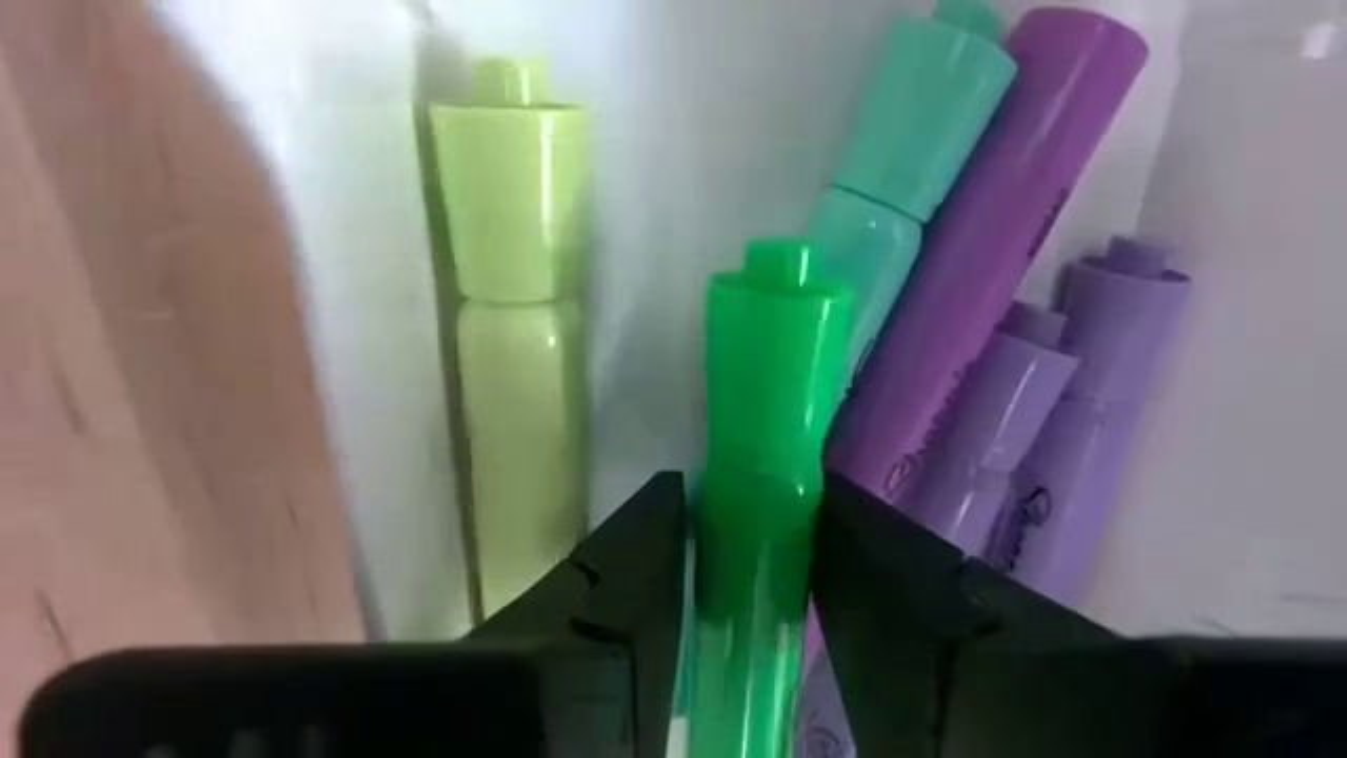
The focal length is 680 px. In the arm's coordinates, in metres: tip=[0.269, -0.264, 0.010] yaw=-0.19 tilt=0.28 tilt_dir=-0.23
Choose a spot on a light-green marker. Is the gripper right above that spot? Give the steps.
Light-green marker: at (506, 316)
Going straight down, the gripper lands at: (747, 497)
Error right in the picture ≈ -0.034 m
Error up in the picture ≈ 0.031 m
Picture right, in the arm's axes = (cos(yaw), sin(yaw)) = (cos(-0.19), sin(-0.19)) = (0.982, -0.189)
Picture up, in the arm's axes = (-sin(yaw), cos(yaw)) = (0.189, 0.982)
Move = error right * picture right + error up * picture up = -0.034 * (0.982, -0.189) + 0.031 * (0.189, 0.982) = (-0.028, 0.037) m
Target = tip + move = (0.269, -0.264) + (-0.028, 0.037) = (0.241, -0.227) m
Distance to move = sqrt((-0.028)^2 + 0.037^2) = 0.046 m
Lined up (within 0.02 m)? 0.046 >= 0.02, so no
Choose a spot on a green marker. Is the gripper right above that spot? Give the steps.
Green marker: at (758, 401)
Going straight down, the gripper lands at: (747, 497)
Error right in the picture ≈ -0.006 m
Error up in the picture ≈ 0.023 m
Picture right, in the arm's axes = (cos(yaw), sin(yaw)) = (cos(-0.19), sin(-0.19)) = (0.982, -0.189)
Picture up, in the arm's axes = (-sin(yaw), cos(yaw)) = (0.189, 0.982)
Move = error right * picture right + error up * picture up = -0.006 * (0.982, -0.189) + 0.023 * (0.189, 0.982) = (-0.002, 0.024) m
Target = tip + move = (0.269, -0.264) + (-0.002, 0.024) = (0.267, -0.240) m
Distance to move = sqrt((-0.002)^2 + 0.024^2) = 0.024 m
Lined up (within 0.02 m)? 0.024 >= 0.02, so no
